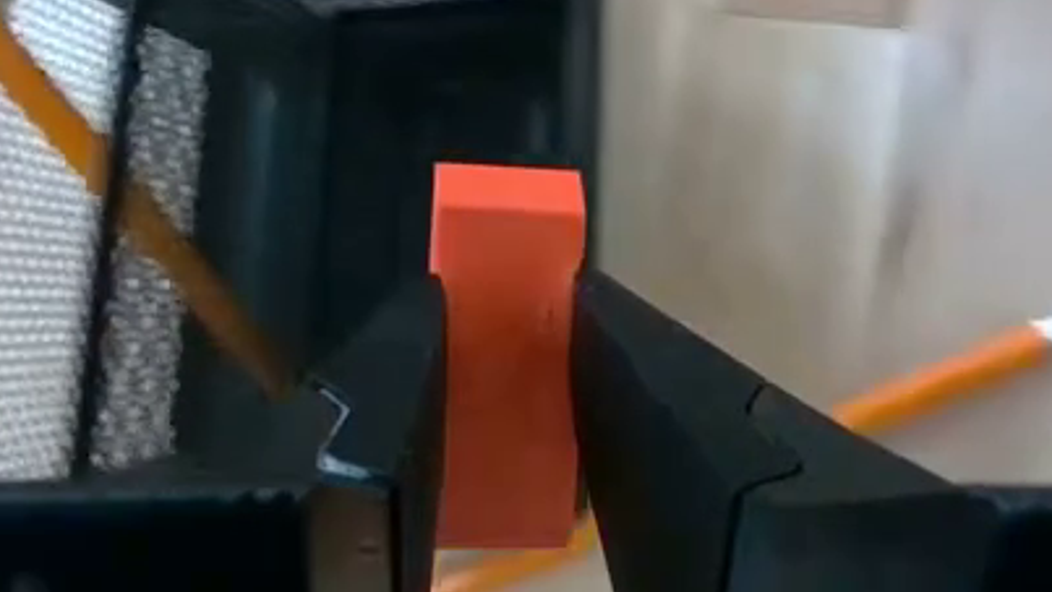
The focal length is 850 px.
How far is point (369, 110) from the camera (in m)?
0.20
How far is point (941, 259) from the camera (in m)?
0.17
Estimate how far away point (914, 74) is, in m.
0.17
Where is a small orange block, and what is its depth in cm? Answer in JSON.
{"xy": [505, 335], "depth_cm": 9.9}
